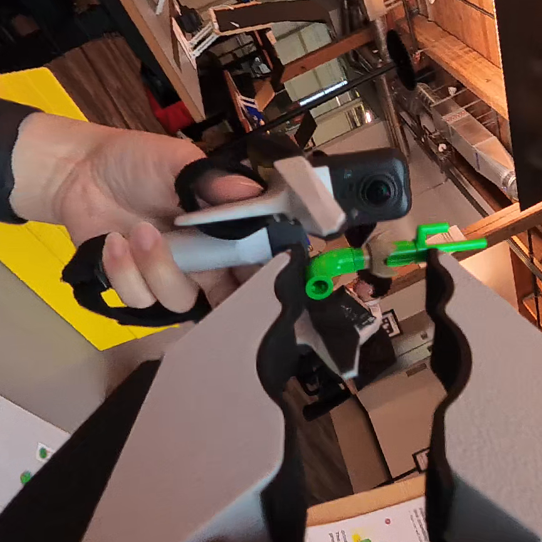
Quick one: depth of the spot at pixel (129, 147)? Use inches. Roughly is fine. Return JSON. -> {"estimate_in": 12}
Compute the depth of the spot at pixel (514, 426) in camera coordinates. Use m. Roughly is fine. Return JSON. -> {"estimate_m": 0.07}
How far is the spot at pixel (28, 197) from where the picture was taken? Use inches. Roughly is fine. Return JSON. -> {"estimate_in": 12}
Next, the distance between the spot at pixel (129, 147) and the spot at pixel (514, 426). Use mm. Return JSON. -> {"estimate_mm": 264}
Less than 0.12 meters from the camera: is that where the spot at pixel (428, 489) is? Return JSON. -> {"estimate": true}
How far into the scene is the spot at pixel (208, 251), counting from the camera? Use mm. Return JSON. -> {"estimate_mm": 264}
